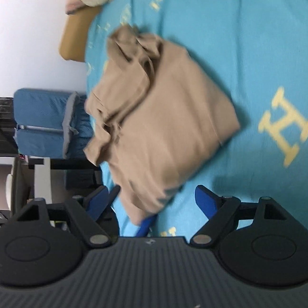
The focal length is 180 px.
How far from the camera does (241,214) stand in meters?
0.09

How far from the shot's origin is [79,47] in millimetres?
861

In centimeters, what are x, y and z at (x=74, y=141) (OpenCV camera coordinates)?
(-52.9, -7.8, 109.3)

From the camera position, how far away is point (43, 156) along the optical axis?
1.57 metres

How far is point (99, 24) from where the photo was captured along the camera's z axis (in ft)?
2.25

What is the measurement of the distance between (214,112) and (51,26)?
4.023 ft

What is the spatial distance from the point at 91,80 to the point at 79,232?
72.8 cm

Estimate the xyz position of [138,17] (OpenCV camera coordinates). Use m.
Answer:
(-0.039, -0.343, 0.344)

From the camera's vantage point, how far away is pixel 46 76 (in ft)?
3.46

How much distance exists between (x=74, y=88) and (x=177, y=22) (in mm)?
1261

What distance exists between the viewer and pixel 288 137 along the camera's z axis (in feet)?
0.37

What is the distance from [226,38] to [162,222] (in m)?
0.26

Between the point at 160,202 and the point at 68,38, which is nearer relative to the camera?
the point at 160,202

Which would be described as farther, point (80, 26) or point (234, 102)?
point (80, 26)

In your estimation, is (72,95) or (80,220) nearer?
(80,220)

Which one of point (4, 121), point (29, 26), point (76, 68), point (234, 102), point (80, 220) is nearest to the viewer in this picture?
point (80, 220)

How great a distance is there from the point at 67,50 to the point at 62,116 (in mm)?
615

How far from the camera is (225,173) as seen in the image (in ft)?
0.55

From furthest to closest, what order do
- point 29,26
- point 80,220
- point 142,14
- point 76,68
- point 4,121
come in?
point 4,121 → point 76,68 → point 29,26 → point 142,14 → point 80,220

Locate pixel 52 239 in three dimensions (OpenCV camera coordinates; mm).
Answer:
(-37, 32, 51)

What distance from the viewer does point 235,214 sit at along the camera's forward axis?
0.257 feet

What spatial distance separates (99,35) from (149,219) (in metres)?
0.79

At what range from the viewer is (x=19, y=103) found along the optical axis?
107.7 cm
